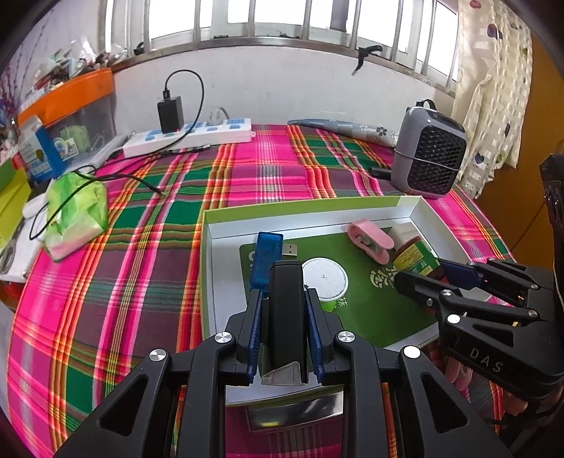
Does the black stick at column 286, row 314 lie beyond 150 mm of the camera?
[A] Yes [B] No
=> B
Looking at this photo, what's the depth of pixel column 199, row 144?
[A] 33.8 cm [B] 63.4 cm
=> A
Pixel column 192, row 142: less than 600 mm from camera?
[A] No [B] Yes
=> B
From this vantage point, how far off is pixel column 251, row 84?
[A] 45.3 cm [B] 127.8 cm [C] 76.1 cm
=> A
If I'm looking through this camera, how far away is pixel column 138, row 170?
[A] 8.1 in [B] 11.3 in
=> B
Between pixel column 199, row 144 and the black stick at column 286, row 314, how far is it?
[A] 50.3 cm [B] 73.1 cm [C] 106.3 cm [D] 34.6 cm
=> D
